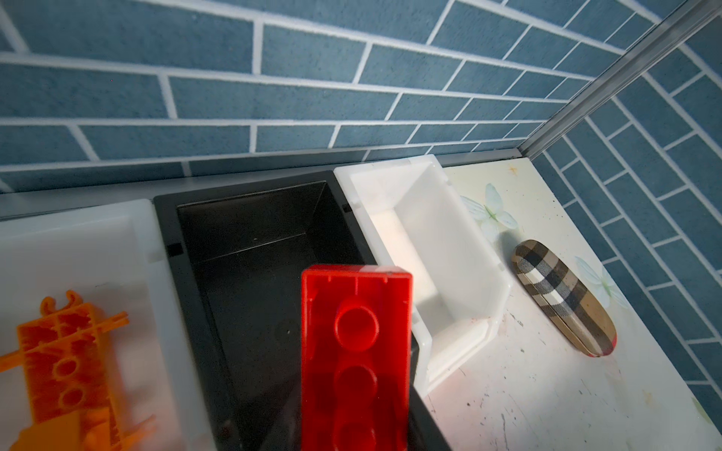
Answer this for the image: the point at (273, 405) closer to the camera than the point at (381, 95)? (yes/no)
yes
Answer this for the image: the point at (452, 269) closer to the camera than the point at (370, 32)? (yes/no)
no
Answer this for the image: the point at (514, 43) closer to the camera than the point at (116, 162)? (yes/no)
no
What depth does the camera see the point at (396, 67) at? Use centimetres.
24.4 centimeters
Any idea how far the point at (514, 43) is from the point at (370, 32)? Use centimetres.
18.7 centimeters
